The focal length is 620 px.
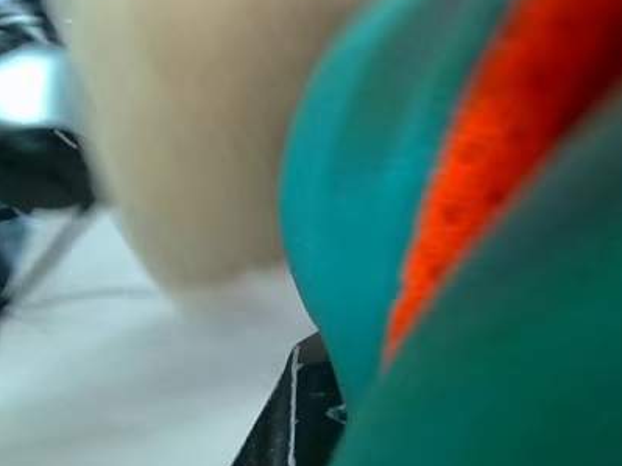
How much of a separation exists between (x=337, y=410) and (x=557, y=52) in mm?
43

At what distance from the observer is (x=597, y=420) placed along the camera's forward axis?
0.149 feet

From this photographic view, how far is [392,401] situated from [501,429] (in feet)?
0.034

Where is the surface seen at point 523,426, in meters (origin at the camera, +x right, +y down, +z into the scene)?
(0.017, 0.015, 0.047)

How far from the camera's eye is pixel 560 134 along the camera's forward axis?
2.26 inches

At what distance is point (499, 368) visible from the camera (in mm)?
49

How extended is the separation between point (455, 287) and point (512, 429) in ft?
0.041

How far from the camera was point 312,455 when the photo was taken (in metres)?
0.064

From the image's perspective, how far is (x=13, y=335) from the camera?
371mm

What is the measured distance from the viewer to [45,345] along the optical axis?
36.3cm

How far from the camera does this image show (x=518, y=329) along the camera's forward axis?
0.048m

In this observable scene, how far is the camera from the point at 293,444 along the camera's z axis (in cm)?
6.4

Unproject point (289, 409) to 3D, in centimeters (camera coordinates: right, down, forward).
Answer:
(-0.2, 2.0, 6.7)

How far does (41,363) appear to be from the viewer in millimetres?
351

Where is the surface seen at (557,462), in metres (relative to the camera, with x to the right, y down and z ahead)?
(0.019, 0.018, 0.046)
